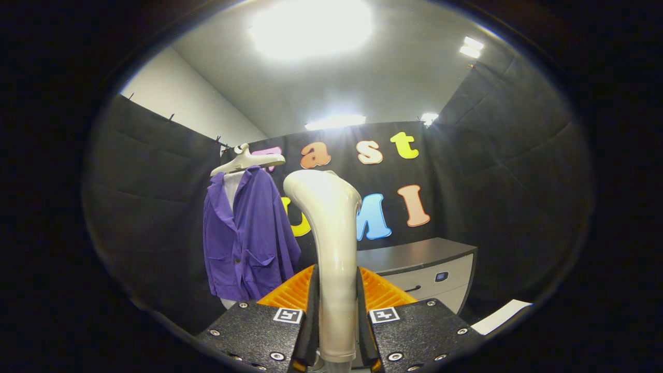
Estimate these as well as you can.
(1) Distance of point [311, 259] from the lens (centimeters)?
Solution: about 95.0 cm
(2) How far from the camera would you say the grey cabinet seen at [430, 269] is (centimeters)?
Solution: about 39.5 cm
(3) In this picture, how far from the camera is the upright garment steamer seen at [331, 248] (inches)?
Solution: about 5.0 in
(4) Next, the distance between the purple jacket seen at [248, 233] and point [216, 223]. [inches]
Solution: about 6.4 in
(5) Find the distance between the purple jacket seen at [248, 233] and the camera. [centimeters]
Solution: about 49.9 cm
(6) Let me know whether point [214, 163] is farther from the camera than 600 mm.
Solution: yes
